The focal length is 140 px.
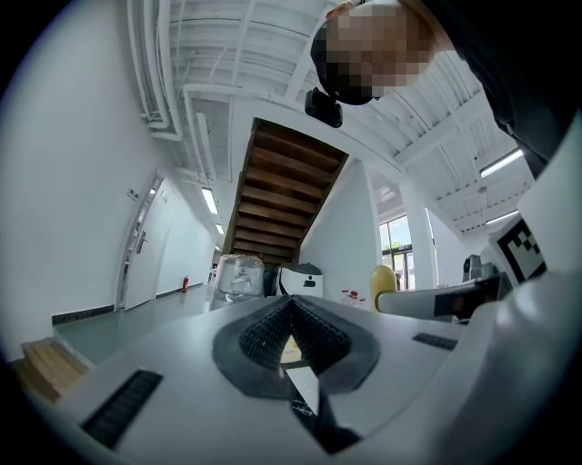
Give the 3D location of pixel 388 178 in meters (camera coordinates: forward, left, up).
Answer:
(1.681, -1.420, 0.741)

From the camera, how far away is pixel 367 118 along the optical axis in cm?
118.1

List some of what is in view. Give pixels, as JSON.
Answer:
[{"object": "soap", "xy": [382, 284]}]

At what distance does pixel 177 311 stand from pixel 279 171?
2792mm

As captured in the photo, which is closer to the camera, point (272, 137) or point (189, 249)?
point (272, 137)

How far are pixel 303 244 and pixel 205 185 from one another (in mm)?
2189

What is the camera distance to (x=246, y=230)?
2.319 meters

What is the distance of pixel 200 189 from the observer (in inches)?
103.70

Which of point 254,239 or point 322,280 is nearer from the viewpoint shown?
point 322,280

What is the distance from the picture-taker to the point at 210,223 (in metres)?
3.878

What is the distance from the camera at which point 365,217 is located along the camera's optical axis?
1.345m

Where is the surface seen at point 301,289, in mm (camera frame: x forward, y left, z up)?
(1453, -117, -671)

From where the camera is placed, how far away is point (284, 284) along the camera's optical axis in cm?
154.0

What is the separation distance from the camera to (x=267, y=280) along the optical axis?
2011mm

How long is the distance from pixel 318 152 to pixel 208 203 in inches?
99.92

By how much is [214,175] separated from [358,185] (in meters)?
2.187

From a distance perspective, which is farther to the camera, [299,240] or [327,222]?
[299,240]

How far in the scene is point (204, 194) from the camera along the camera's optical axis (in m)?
2.453
